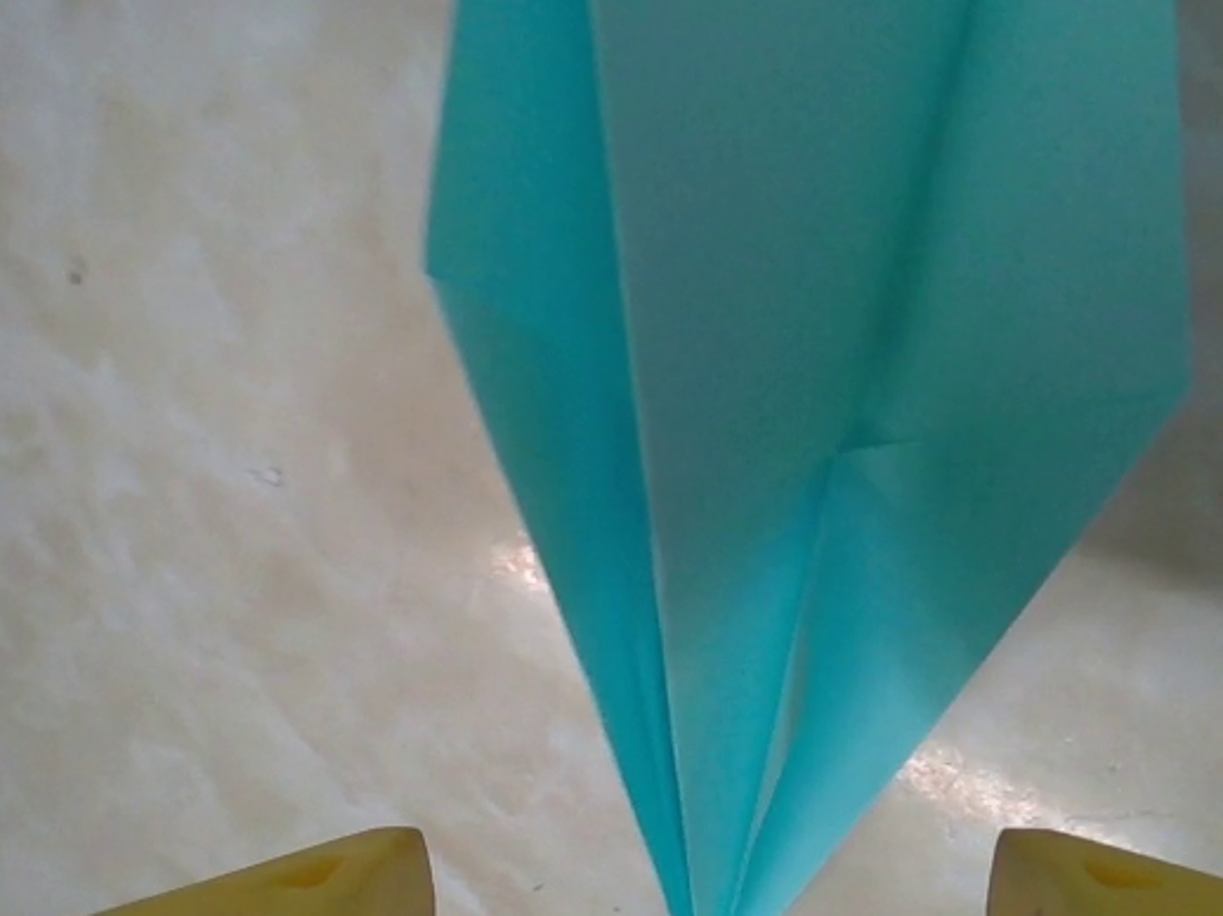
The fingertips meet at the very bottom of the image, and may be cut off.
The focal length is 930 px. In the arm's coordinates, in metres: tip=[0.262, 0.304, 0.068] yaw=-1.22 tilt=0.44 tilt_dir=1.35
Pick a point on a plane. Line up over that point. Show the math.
Plane: at (801, 421)
Where the gripper would land: (814, 721)
Error right in the picture ≈ -0.001 m
Error up in the picture ≈ 0.042 m
Picture right, in the arm's axes = (cos(yaw), sin(yaw)) = (cos(-1.22), sin(-1.22)) = (0.344, -0.939)
Picture up, in the arm's axes = (-sin(yaw), cos(yaw)) = (0.939, 0.344)
Move = error right * picture right + error up * picture up = -0.001 * (0.344, -0.939) + 0.042 * (0.939, 0.344) = (0.039, 0.015) m
Target = tip + move = (0.262, 0.304) + (0.039, 0.015) = (0.301, 0.319) m
Length of the move = sqrt(0.039^2 + 0.015^2) = 0.042 m
Lined up before moving (within 0.02 m)? 0.042 >= 0.02, so no
